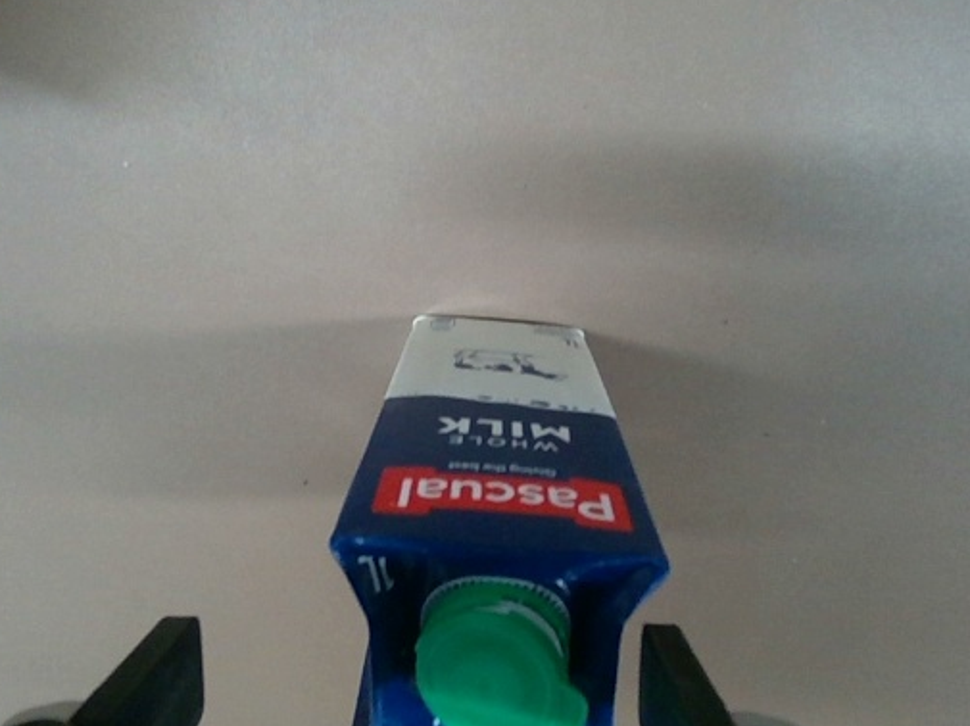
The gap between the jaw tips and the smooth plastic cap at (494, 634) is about 29 mm.
